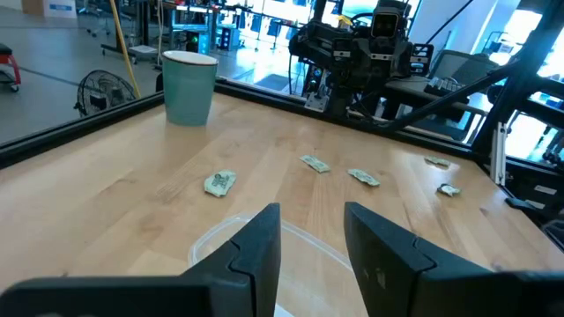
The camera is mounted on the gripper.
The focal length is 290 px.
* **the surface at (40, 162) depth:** 34 centimetres.
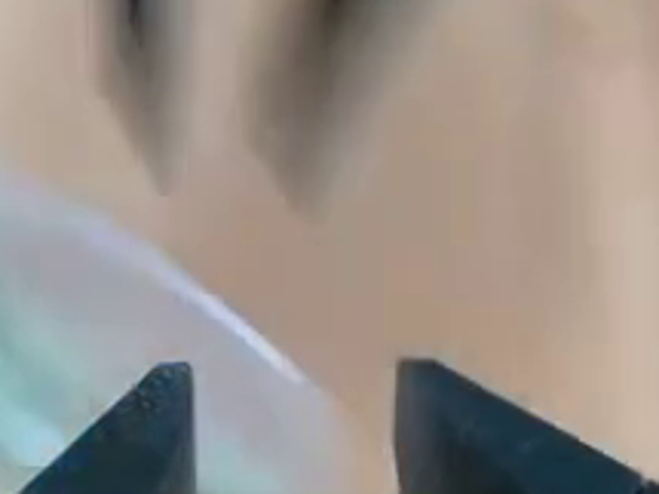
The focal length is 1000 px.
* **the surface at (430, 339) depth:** 30 centimetres.
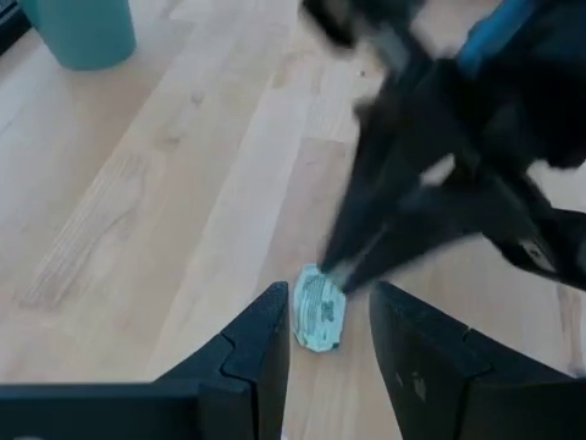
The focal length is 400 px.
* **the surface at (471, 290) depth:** 24 centimetres.
